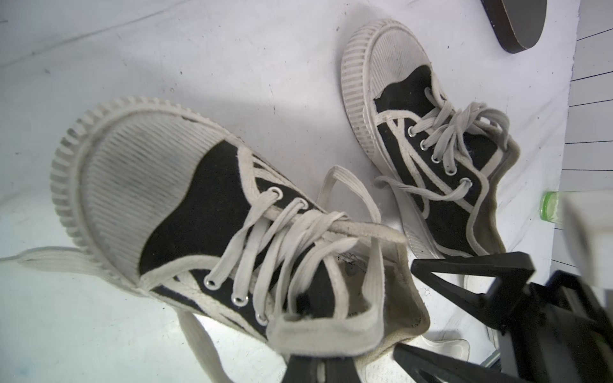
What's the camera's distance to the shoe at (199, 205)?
10.1 centimeters
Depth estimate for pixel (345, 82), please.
17.4 centimeters
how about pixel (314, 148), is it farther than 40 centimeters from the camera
no
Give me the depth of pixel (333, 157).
19.6 centimeters
